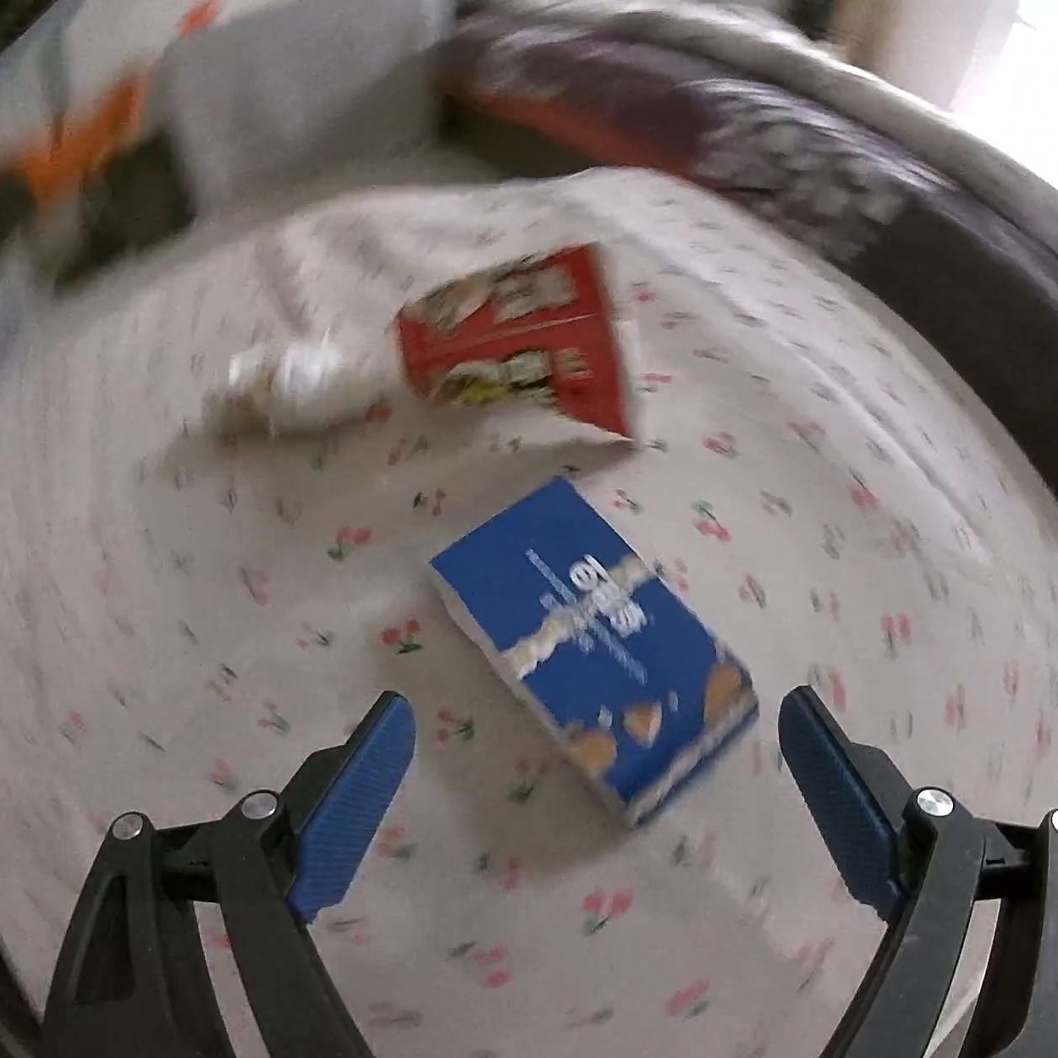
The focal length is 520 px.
Prompt: Planning a pinch grasp: is the blue biscuit box narrower than the 0.1 m finger gap? Answer yes or no.
Response: yes

Prompt: Check the length of the blue biscuit box. Report lengths in m.
Response: 0.102 m

